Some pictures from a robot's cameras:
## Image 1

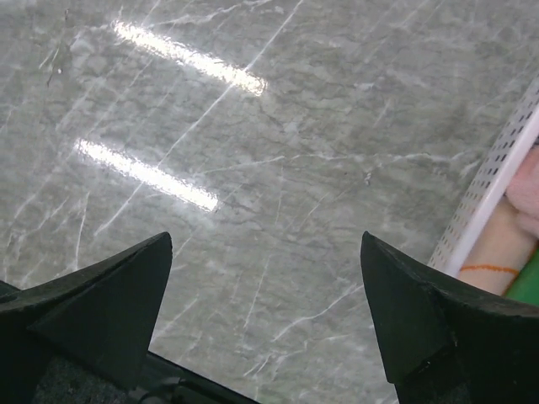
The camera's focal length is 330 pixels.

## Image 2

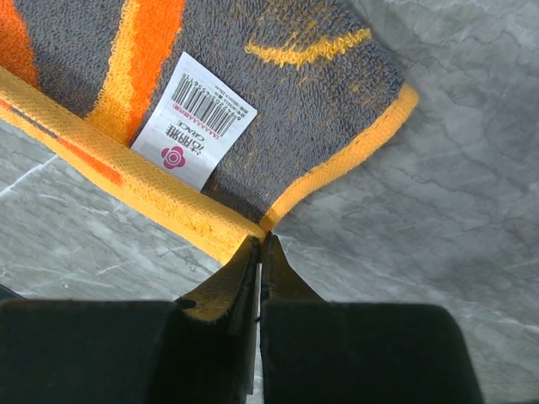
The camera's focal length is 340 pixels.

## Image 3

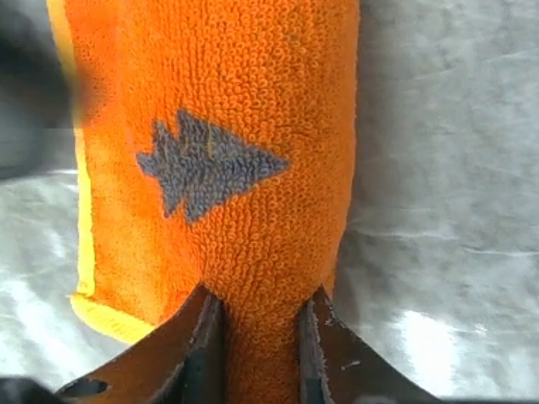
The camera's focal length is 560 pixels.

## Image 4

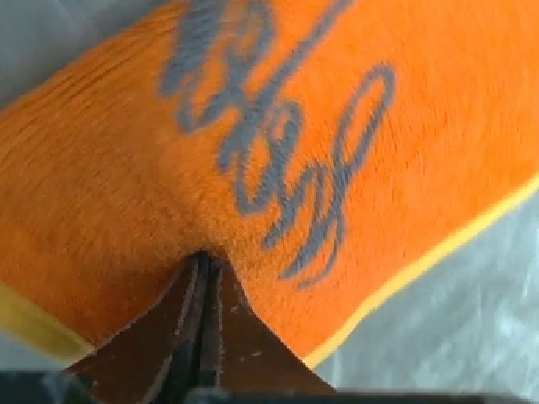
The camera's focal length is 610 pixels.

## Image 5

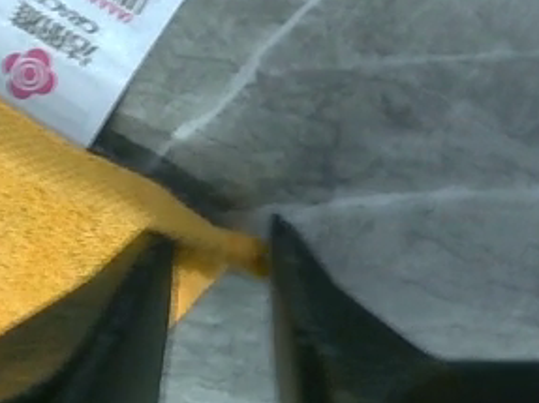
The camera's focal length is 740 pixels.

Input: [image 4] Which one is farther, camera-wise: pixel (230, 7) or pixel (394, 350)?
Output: Pixel (394, 350).
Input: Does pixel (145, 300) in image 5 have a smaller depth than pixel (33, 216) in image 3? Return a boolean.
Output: True
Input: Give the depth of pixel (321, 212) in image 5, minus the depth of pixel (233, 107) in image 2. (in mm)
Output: 29mm.
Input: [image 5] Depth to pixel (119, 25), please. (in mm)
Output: About 125mm.
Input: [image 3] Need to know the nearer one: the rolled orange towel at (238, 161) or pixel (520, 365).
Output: The rolled orange towel at (238, 161).
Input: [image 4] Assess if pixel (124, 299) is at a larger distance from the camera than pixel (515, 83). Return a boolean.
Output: False
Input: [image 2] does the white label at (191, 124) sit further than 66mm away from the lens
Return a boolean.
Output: True
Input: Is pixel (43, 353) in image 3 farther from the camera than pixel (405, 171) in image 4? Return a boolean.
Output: True
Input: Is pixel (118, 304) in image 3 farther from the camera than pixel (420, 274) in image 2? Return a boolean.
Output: True
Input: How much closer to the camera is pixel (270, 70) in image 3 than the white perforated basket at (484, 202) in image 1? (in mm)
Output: 110mm.
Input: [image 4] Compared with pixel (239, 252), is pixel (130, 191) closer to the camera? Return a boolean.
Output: True
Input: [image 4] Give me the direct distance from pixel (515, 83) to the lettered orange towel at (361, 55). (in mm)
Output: About 59mm.
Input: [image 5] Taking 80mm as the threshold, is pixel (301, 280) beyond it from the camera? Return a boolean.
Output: True
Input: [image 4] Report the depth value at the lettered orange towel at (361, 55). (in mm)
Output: About 136mm.
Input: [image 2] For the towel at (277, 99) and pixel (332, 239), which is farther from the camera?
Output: Pixel (332, 239).
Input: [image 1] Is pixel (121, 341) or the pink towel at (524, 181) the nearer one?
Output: Pixel (121, 341).
